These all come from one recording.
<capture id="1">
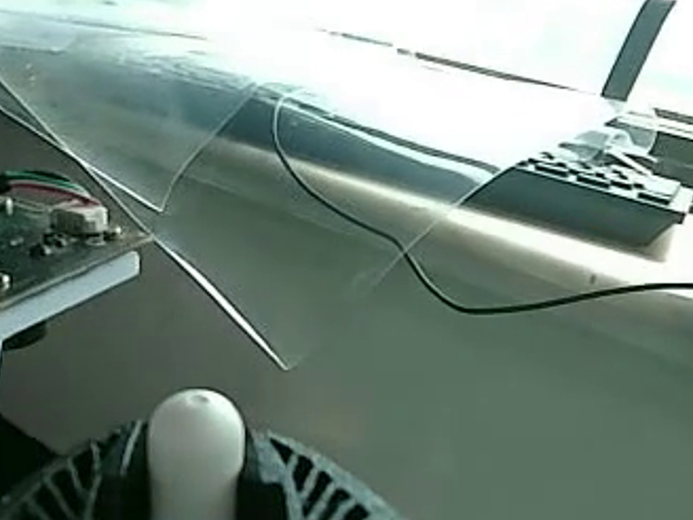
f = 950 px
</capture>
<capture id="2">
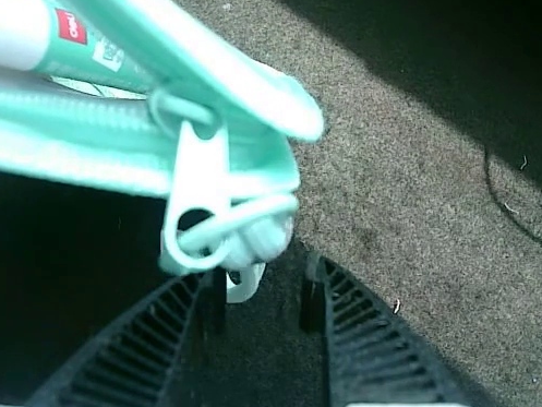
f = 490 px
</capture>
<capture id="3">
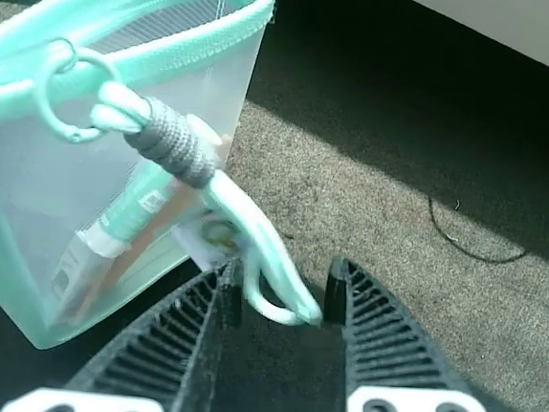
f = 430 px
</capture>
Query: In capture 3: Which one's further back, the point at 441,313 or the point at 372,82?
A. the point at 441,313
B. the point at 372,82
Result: B
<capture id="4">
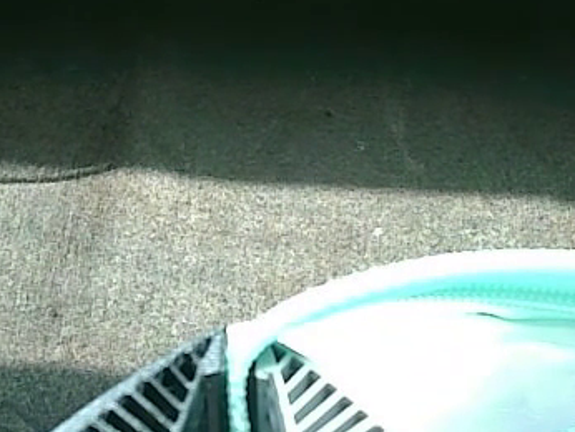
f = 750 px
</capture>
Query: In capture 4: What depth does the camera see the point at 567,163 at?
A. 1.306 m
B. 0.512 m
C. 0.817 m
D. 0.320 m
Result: D
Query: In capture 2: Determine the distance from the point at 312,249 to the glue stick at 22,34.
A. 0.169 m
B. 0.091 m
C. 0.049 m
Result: A
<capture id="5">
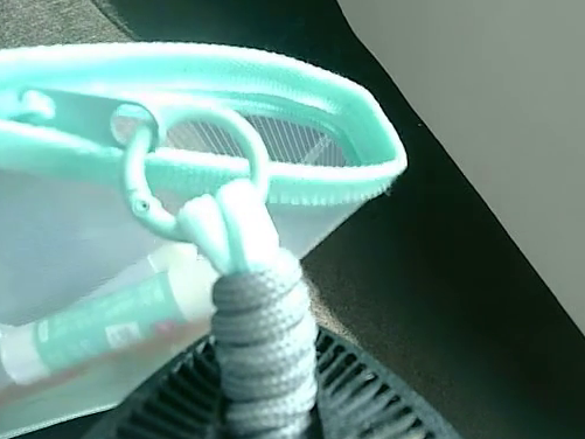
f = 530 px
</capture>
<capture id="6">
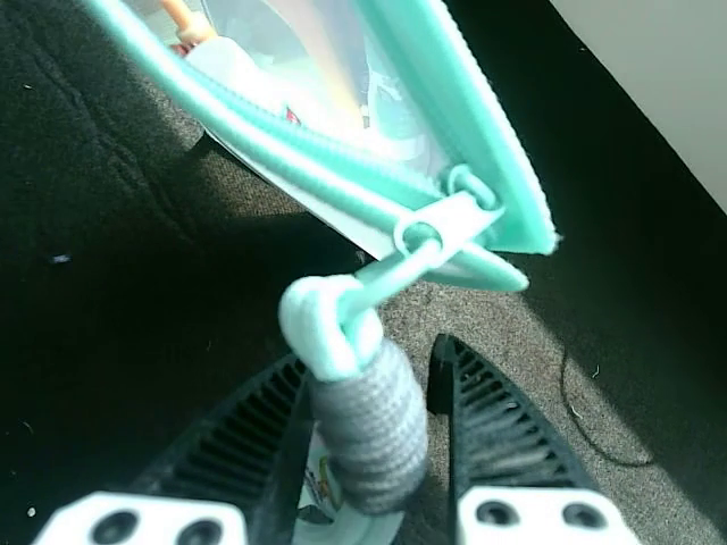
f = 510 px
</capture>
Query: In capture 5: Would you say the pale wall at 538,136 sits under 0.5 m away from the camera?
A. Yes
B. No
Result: A
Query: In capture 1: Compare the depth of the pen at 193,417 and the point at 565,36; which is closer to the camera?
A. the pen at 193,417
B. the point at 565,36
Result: A
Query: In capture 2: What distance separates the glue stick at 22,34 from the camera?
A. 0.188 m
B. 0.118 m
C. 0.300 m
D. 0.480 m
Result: B
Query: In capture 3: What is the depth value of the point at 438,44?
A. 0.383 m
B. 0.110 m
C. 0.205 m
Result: A
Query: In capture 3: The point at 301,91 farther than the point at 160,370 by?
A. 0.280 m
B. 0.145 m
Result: A
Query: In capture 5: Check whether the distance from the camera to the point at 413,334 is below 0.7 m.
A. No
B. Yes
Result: B
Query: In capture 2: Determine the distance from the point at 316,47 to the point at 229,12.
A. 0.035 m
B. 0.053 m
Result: B
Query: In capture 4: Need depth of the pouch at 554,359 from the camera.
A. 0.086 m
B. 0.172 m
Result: B
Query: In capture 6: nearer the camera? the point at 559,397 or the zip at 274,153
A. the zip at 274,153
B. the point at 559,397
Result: A
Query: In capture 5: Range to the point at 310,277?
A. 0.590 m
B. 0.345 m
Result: B
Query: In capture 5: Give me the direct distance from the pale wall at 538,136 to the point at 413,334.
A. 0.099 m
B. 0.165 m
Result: B
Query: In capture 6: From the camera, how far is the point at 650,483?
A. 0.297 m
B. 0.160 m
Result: A
